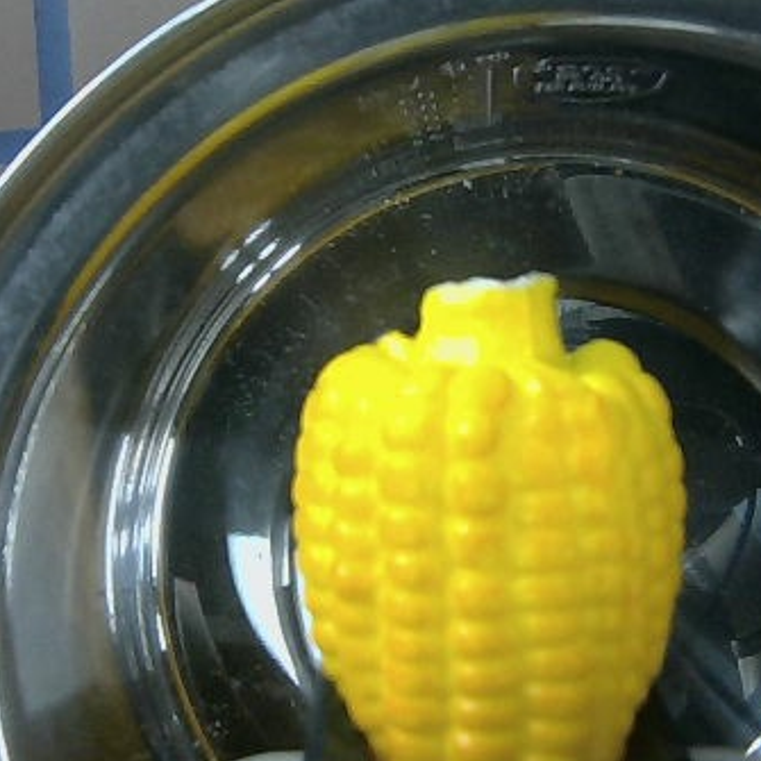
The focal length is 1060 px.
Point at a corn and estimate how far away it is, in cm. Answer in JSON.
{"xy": [489, 473], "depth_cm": 13.3}
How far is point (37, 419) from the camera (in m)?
0.190
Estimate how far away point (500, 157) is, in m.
0.234
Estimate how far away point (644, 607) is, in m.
0.138
